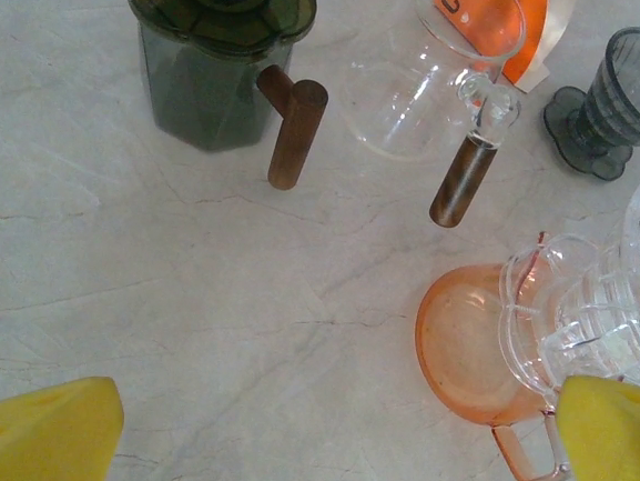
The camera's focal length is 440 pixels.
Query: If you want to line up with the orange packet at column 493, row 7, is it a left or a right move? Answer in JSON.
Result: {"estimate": "right"}
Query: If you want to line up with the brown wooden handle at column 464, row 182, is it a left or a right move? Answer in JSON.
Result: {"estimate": "right"}
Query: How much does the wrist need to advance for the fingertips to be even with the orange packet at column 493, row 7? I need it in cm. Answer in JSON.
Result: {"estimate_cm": 34.9}
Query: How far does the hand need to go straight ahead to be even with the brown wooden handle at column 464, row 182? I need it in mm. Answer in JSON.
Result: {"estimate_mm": 183}
